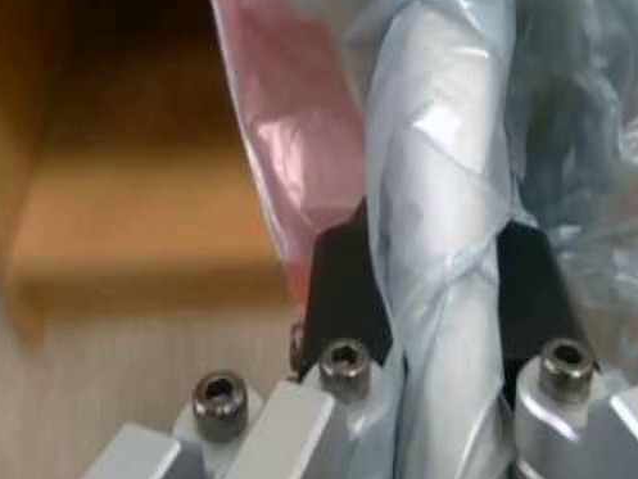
How far does the surface at (43,148) lie from the point of view of this shot, in cm?
49.1
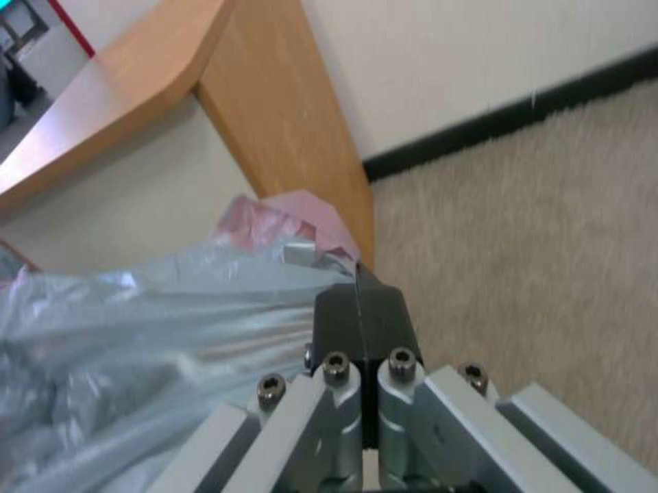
How far does the surface at (535,313) lie from the point of view of this shot, in cm?
50.7
